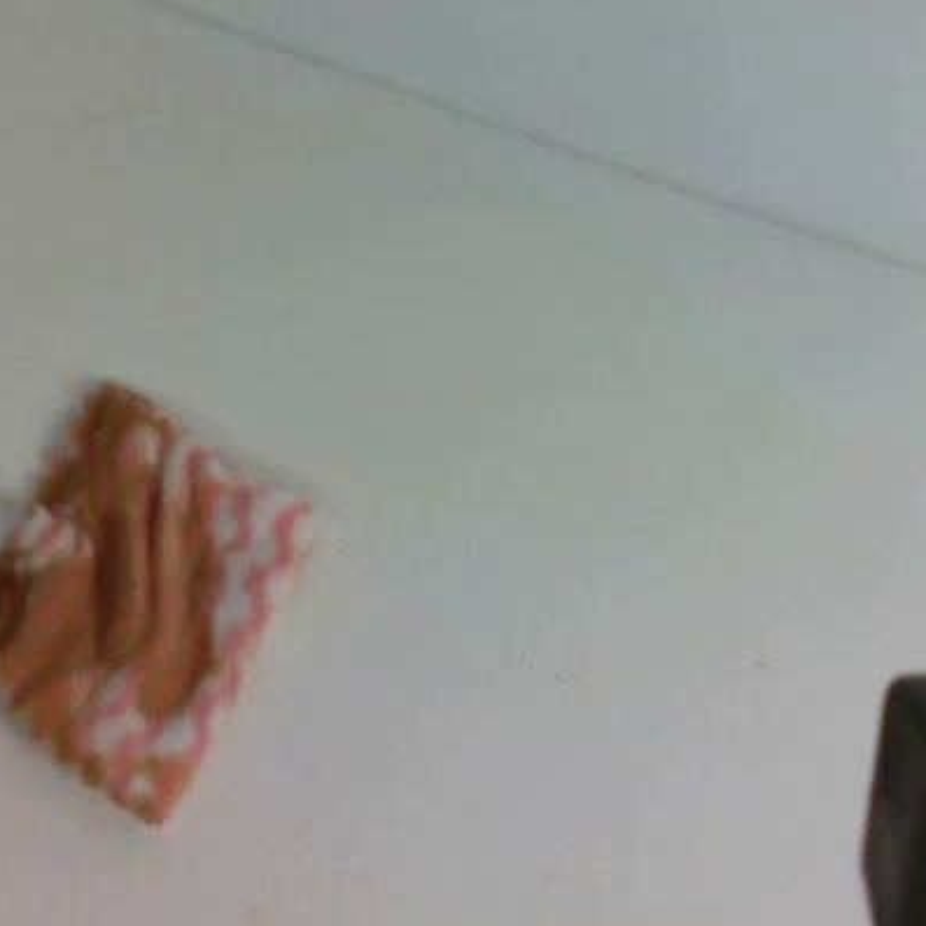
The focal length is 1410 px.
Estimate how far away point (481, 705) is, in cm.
46.1
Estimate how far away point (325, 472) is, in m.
0.486
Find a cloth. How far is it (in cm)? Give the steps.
Position in the image: (131, 593)
Opposite edges: (38, 738), (218, 459)
Size in pixels = √((218 − 38)² + (738 − 459)²) = 332 px
Physical size ≈ 10.3 cm
Distance = focal length × physical size / size in pixels = 1410 × 10.3 / 332 = 43.7 cm
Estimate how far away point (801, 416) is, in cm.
53.6
